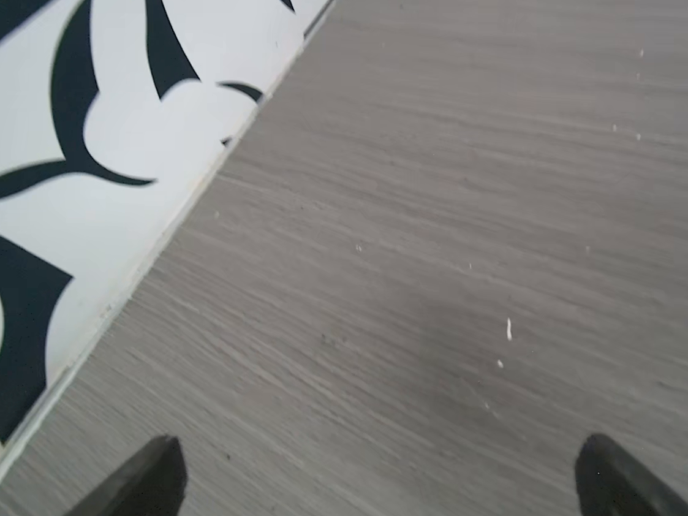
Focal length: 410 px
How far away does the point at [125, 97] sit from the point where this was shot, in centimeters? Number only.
33.3
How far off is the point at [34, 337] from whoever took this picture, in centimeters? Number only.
33.4
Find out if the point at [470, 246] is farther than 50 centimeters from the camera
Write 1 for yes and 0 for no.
0
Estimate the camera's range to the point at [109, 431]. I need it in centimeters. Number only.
26.6
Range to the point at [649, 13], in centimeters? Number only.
28.9
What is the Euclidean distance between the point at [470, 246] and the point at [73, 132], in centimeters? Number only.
29.3
